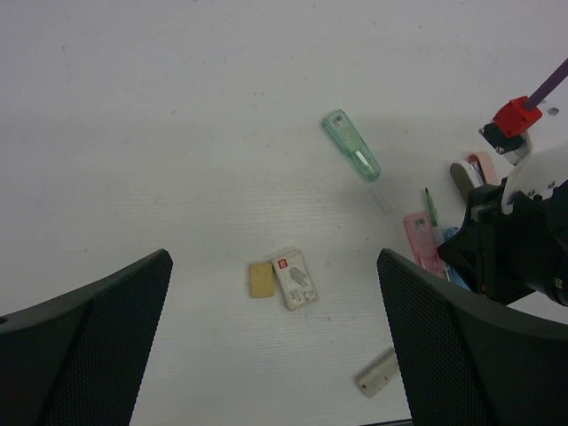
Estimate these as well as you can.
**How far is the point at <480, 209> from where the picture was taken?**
25.2 cm.

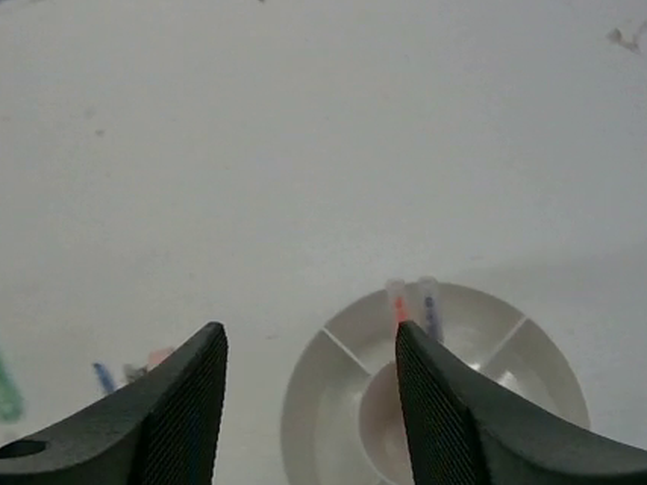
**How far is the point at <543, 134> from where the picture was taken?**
43.6 cm.

